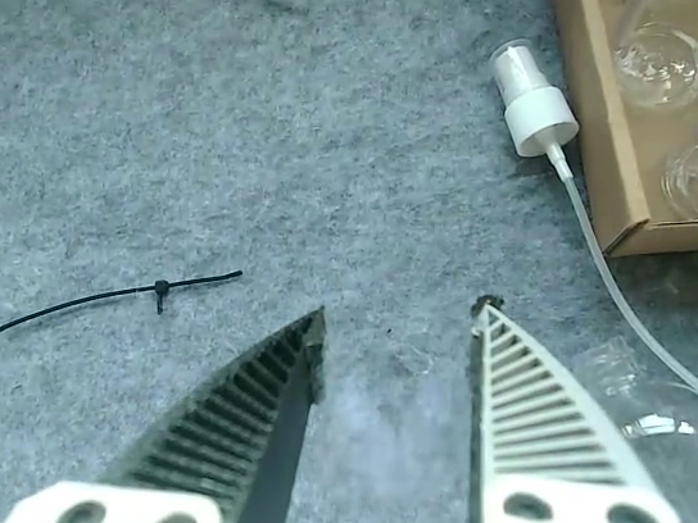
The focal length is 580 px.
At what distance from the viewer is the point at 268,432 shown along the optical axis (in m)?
0.100

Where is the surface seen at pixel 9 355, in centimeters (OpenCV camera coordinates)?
(-14.4, 4.0, 24.6)

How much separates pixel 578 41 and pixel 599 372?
0.382ft

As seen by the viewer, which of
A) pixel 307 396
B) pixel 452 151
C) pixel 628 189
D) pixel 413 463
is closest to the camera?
pixel 307 396

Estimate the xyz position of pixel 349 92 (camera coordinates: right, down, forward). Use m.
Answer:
(0.000, -0.072, 0.244)

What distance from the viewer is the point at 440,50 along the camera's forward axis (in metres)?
0.241

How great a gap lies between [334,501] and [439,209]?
0.115 m

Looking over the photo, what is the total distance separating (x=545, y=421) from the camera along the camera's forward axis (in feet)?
0.311

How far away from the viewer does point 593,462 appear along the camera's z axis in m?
0.086

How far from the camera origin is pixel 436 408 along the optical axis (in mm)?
211

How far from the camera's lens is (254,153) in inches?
9.68

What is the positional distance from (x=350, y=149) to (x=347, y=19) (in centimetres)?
6.1

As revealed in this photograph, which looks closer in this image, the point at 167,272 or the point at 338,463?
the point at 338,463

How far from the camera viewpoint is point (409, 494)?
207mm

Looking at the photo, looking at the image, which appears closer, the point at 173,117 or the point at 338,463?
the point at 338,463

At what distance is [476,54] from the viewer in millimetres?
238

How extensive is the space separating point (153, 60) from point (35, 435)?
0.170 meters

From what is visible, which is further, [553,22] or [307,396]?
[553,22]

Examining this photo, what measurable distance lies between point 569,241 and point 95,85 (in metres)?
0.220

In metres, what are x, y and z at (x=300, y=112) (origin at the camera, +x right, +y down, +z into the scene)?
(-0.021, -0.064, 0.246)

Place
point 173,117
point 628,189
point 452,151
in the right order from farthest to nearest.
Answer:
point 173,117, point 452,151, point 628,189

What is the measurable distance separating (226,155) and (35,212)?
0.092 m

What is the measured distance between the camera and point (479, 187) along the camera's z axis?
22.6 centimetres
